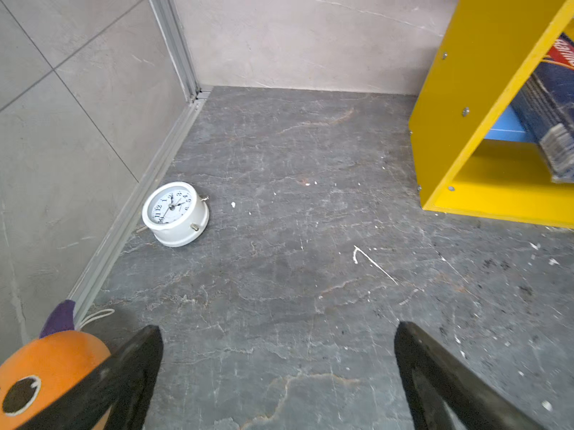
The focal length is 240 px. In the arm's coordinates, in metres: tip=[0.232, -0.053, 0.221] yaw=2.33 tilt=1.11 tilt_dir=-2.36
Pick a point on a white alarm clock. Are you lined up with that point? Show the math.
White alarm clock: at (175, 211)
Going straight down, the gripper lands at: (288, 378)
Gap right in the image ≈ -0.158 m
Gap up in the image ≈ 0.193 m
Image right, in the arm's axes = (cos(yaw), sin(yaw)) = (cos(2.33), sin(2.33)) = (-0.688, 0.725)
Image up, in the arm's axes = (-sin(yaw), cos(yaw)) = (-0.725, -0.688)
Move = gap right × image right + gap up × image up = -0.158 × (-0.688, 0.725) + 0.193 × (-0.725, -0.688) = (-0.031, -0.247) m
Goal = tip + move = (0.232, -0.053) + (-0.031, -0.247) = (0.201, -0.300) m
Distance to move = √((-0.031)² + (-0.247)²) = 0.249 m
Lined up (within 0.02 m)? 0.249 ≥ 0.02, so no
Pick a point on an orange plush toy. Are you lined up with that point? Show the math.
Orange plush toy: at (53, 362)
Going straight down, the gripper lands at: (288, 378)
Gap right in the image ≈ -0.200 m
Gap up in the image ≈ 0.010 m
Image right, in the arm's axes = (cos(yaw), sin(yaw)) = (cos(2.33), sin(2.33)) = (-0.688, 0.725)
Image up, in the arm's axes = (-sin(yaw), cos(yaw)) = (-0.725, -0.688)
Move = gap right × image right + gap up × image up = -0.200 × (-0.688, 0.725) + 0.010 × (-0.725, -0.688) = (0.130, -0.152) m
Goal = tip + move = (0.232, -0.053) + (0.130, -0.152) = (0.362, -0.205) m
Distance to move = √(0.130² + (-0.152)²) = 0.200 m
Lined up (within 0.02 m)? 0.200 ≥ 0.02, so no
